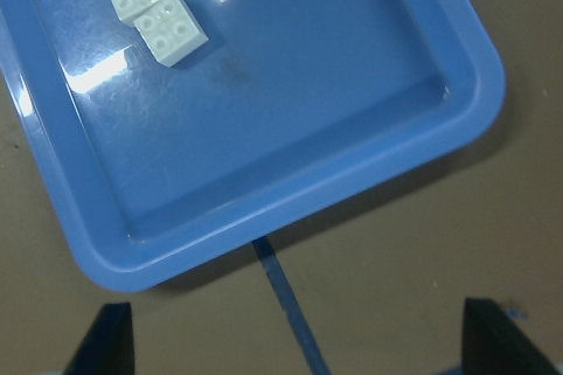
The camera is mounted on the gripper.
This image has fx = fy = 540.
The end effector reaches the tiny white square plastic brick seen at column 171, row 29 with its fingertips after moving 2.5 in left, 3.8 in up and 7.2 in forward.
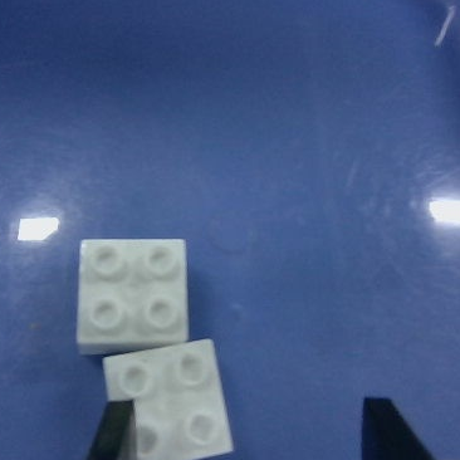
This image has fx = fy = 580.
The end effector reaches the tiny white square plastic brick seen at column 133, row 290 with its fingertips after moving 1.3 in left, 1.4 in up and 0.7 in forward.
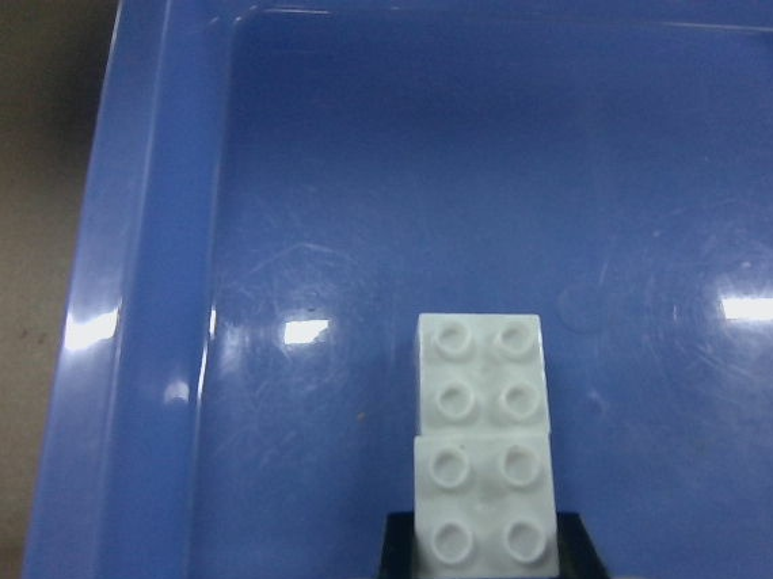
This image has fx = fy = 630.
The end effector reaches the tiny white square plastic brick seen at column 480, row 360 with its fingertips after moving 0.0 in left, 2.0 in up and 0.2 in forward.
